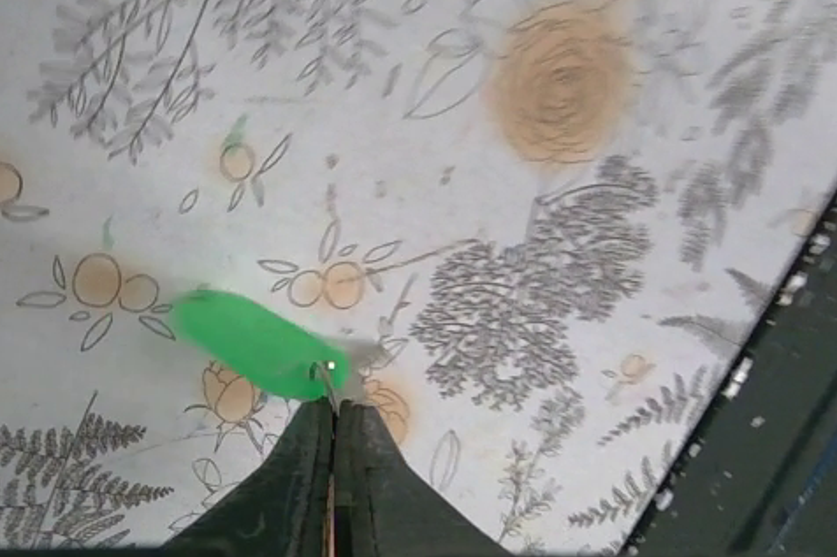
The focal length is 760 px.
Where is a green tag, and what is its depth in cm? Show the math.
Pixel: (250, 339)
Edges: (242, 374), (276, 315)
Apparent size = √((276 − 242)² + (374 − 315)²) = 68 px
Actual size ≈ 1.7 cm
Depth = focal length × actual size / apparent size = 760 × 1.7 / 68 = 19.0 cm
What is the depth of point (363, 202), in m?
0.19
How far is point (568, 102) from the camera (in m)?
0.20
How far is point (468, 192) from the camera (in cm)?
20.1
